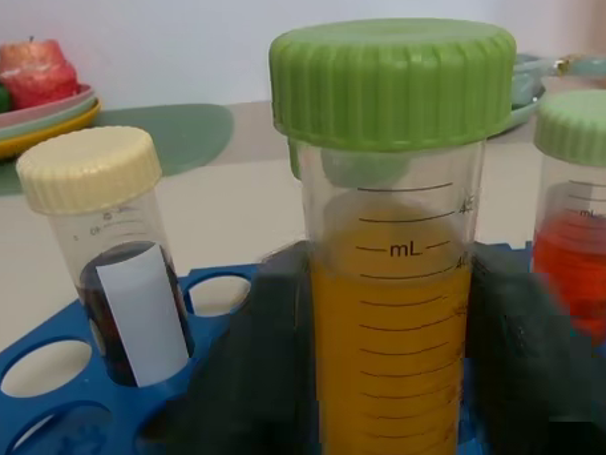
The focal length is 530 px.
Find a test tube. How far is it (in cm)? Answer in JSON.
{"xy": [89, 178], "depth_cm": 13.9}
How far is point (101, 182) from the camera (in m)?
0.14
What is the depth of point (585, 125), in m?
0.14
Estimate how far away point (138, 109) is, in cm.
58.3
